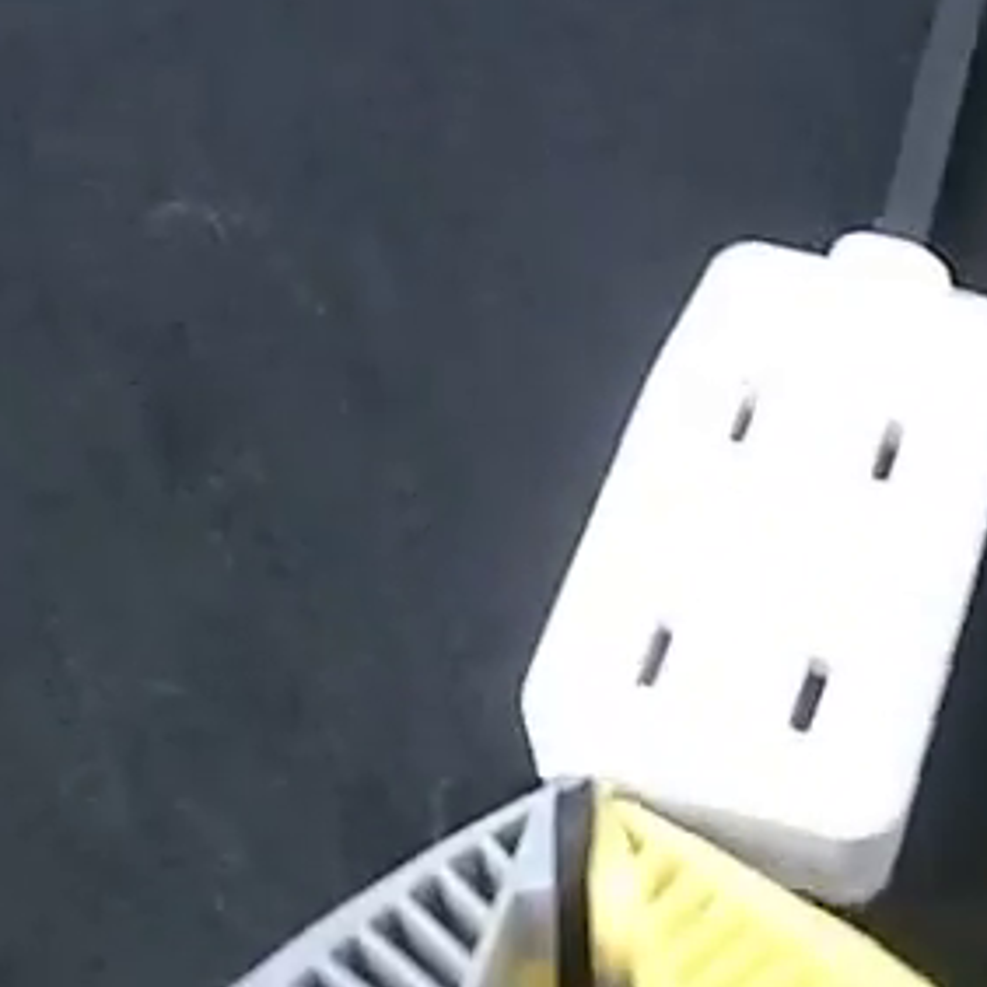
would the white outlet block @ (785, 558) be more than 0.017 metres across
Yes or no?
yes
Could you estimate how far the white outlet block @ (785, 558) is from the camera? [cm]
13.1
